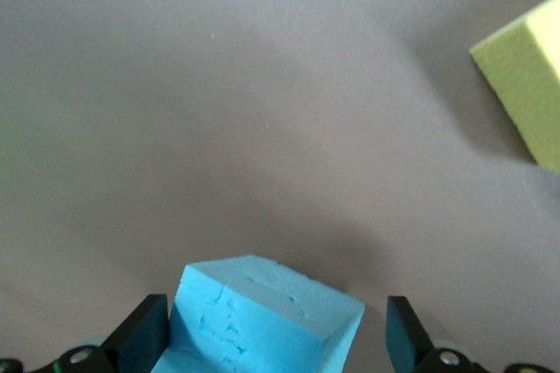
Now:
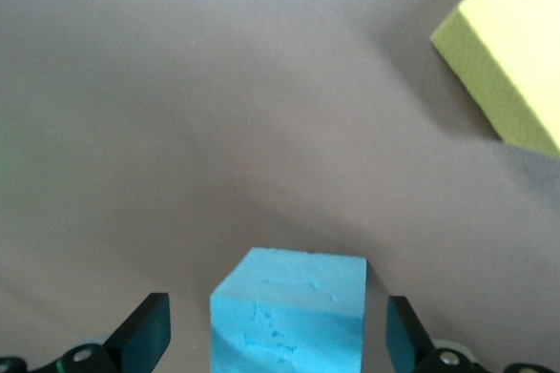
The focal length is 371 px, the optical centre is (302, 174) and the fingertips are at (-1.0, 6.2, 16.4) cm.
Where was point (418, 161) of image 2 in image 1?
[445, 179]
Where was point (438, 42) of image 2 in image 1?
[480, 56]
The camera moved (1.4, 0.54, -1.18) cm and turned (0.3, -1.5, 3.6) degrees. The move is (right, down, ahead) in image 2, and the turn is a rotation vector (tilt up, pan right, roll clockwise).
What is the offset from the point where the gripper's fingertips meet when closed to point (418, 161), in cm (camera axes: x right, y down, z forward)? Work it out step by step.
Match in image 1: (445, 179)
Lens distortion: small
Without the rotation = (445, 179) rotated by (-0.3, 1.5, -3.6) degrees = (456, 172)
Disparity in x = 456 - 418 = 38 px
Pixels from centre = 456 - 302 = 154 px
Depth = (focal length * move right - pixels from centre * move ahead) / disparity = (371 * 1.4 - 154 * (-1.18)) / 38 = (519.4 - (-181.72)) / 38 = 701.12 / 38 = 18.5 cm
Right of the camera = (x - centre x) * depth / focal length = (418 - 302) * 18.5 / 371 = 5.8 cm
Down from the camera = (y - centre y) * depth / focal length = (161 - 174) * 18.5 / 371 = -0.6 cm
From the fingertips = (right, down, depth) - fingertips = (5.8, -0.6, 18.5) - (-1.0, 6.2, 16.4) = (6.8, -6.8, 2.1) cm
Would closing now pinch that exact spot? no
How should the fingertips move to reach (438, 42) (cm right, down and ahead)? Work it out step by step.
Match in image 1: (480, 56)
Lens distortion: small
Without the rotation = (480, 56) rotated by (-0.3, 1.5, -3.6) degrees = (484, 45)
Disparity in x = 484 - 438 = 46 px
Pixels from centre = 484 - 302 = 182 px
Depth = (focal length * move right - pixels from centre * move ahead) / disparity = (371 * 1.4 - 182 * (-1.18)) / 46 = (519.4 - (-214.76)) / 46 = 734.16 / 46 = 16.0 cm
Right of the camera = (x - centre x) * depth / focal length = (438 - 302) * 16.0 / 371 = 5.9 cm
Down from the camera = (y - centre y) * depth / focal length = (42 - 174) * 16.0 / 371 = -5.7 cm
From the fingertips = (right, down, depth) - fingertips = (5.9, -5.7, 16.0) - (-1.0, 6.2, 16.4) = (6.9, -11.9, -0.4) cm
Would closing now pinch that exact spot? no
